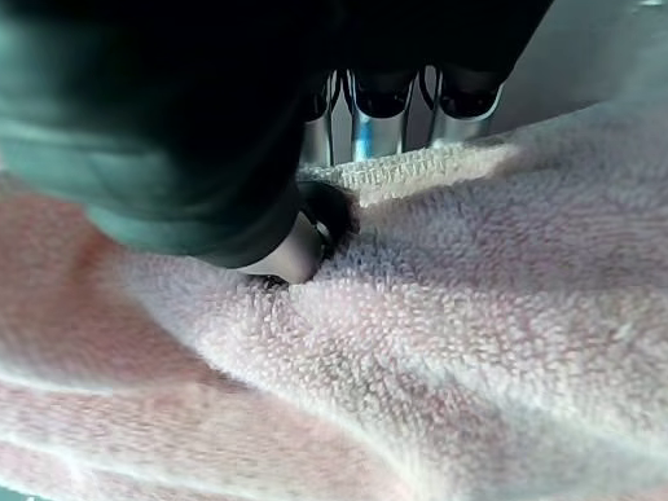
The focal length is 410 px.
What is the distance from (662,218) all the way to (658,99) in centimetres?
4.1

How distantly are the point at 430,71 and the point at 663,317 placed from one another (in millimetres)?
87

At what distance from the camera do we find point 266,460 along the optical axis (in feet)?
0.298

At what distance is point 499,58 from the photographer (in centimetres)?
10.2

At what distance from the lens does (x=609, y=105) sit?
121 mm

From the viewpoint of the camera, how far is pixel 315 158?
11.9 cm

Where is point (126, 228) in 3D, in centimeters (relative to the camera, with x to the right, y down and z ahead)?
(-3.4, -0.3, 6.8)

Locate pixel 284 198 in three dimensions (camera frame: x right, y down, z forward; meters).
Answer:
(-0.010, -0.010, 0.080)

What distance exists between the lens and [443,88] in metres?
0.114

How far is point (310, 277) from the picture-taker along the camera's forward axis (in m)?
0.086

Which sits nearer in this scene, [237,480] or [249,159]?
[249,159]

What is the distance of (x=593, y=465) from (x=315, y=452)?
0.221ft

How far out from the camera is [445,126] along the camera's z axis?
0.117 m

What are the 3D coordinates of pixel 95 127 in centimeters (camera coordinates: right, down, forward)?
(-2.7, -1.4, 4.9)

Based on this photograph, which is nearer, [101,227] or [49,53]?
[49,53]

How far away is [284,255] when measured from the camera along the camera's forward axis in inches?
3.08

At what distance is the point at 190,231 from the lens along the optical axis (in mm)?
68

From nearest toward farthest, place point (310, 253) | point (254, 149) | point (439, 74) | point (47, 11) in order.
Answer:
point (47, 11), point (254, 149), point (310, 253), point (439, 74)

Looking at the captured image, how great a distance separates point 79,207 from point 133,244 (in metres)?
0.033

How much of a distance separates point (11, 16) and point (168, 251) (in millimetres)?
43

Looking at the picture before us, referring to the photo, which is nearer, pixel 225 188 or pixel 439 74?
pixel 225 188

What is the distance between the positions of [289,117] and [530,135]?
0.253ft

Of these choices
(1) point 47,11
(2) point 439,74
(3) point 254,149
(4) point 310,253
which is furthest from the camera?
(2) point 439,74
